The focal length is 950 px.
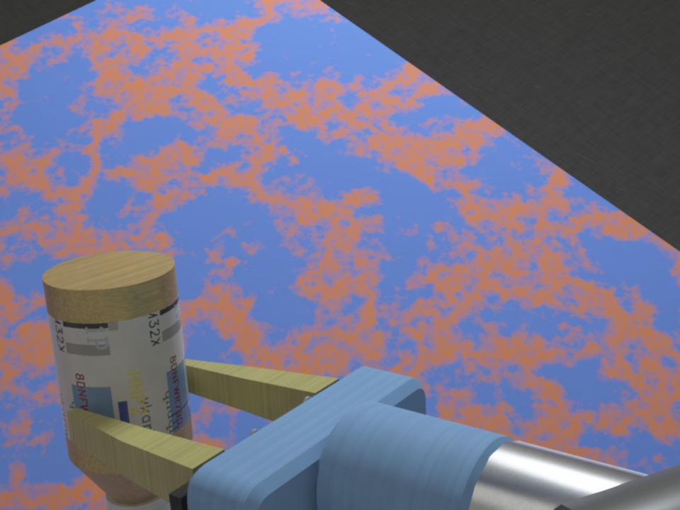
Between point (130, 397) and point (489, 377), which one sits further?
point (489, 377)

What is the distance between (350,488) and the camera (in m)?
0.338

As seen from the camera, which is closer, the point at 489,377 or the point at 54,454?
the point at 54,454

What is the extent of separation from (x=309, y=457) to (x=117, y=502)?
143mm

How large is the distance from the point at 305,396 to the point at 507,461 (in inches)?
4.78

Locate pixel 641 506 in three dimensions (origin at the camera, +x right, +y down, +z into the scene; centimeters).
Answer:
(8.8, 7.4, 27.8)

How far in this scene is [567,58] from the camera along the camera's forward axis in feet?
6.439

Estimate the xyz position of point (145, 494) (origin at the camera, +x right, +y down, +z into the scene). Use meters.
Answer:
(-0.091, 0.111, 0.443)

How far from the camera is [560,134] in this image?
182.0 centimetres

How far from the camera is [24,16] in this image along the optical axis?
6.563 ft

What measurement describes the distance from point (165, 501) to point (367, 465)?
0.515 feet

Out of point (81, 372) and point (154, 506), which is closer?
point (81, 372)

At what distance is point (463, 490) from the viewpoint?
1.036 feet

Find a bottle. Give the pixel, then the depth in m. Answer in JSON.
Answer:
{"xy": [119, 354], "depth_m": 0.408}

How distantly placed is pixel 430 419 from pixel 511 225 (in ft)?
1.375

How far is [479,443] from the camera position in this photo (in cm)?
32.9

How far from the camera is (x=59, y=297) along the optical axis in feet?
1.330

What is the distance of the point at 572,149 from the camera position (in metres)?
1.796
